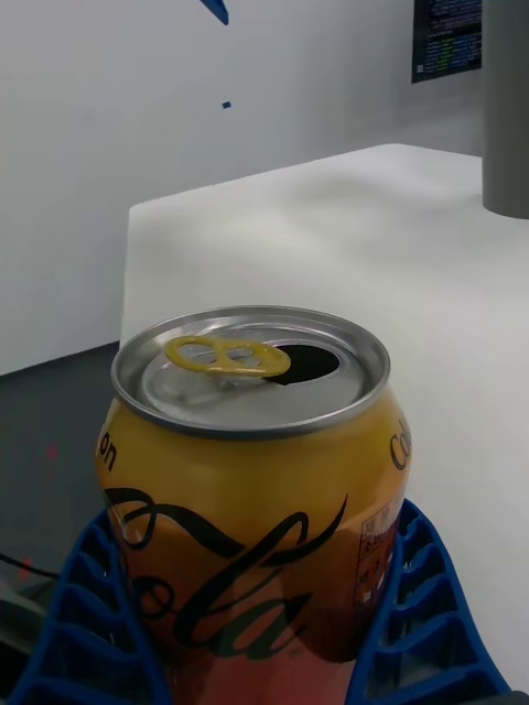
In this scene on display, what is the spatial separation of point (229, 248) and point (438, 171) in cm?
40.6

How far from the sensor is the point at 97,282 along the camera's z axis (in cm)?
190.4

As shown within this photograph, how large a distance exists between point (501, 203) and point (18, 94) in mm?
1613

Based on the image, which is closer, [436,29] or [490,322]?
[490,322]

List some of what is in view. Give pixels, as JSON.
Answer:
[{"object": "can", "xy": [252, 473]}]

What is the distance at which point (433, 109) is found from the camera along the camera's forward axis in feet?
5.67

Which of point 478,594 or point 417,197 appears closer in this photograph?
point 478,594

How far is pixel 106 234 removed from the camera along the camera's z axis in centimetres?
178.3

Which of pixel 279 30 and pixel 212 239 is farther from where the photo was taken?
pixel 279 30

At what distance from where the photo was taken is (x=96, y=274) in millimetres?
1882

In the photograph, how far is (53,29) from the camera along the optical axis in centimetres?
135.5

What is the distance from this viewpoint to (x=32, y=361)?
2.06 m

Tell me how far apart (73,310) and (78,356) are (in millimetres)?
305

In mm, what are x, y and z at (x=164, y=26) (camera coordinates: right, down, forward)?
(-314, -1087, 1410)

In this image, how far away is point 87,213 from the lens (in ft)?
5.64

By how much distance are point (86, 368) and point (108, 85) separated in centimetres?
119.7

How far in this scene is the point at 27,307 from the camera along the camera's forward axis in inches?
74.75

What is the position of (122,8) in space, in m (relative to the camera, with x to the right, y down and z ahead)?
(-0.435, -1.104, 1.356)
